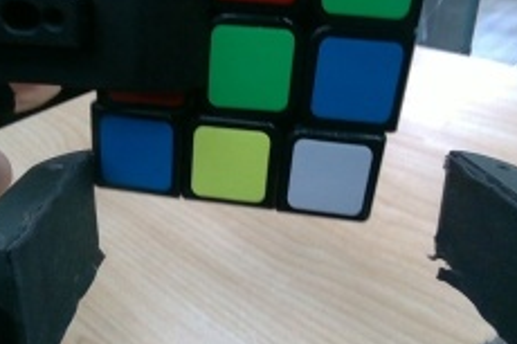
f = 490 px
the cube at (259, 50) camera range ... 0.070 m.
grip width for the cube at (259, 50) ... 0.012 m.
